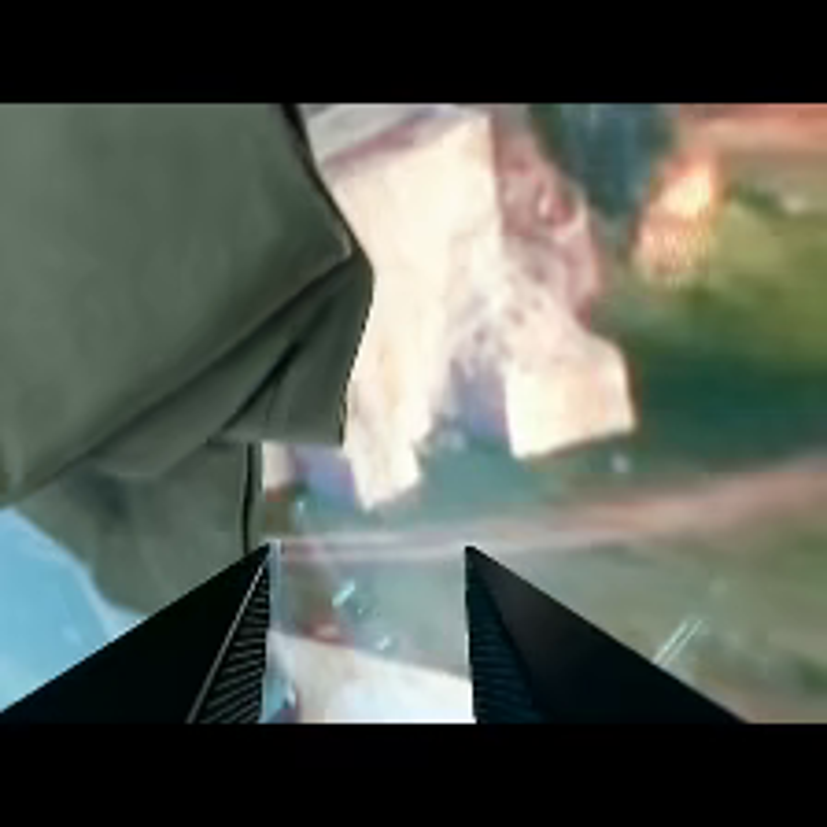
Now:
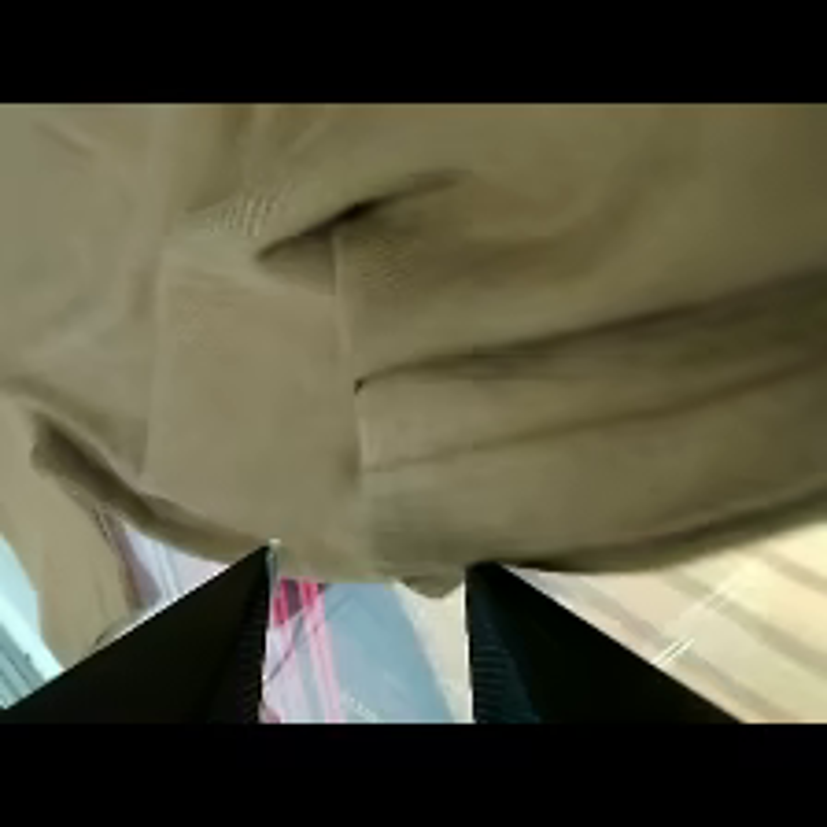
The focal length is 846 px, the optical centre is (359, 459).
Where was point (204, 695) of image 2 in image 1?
on the gripper
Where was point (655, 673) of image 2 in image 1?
on the gripper
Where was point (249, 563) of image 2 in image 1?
on the gripper
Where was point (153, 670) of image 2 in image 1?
on the gripper
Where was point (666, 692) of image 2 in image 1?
on the gripper
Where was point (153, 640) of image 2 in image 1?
on the gripper
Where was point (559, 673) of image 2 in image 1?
on the gripper
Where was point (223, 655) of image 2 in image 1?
on the gripper
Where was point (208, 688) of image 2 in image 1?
on the gripper
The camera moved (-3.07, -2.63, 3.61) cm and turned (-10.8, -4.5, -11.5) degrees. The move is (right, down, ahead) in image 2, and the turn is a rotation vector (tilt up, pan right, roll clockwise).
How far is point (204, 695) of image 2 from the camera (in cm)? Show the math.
Match in image 1: it moves with the camera, so can't triangulate
Depth by eye ≈ 14.0 cm
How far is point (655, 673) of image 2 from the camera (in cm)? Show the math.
Match in image 1: it moves with the camera, so can't triangulate
Depth by eye ≈ 13.4 cm
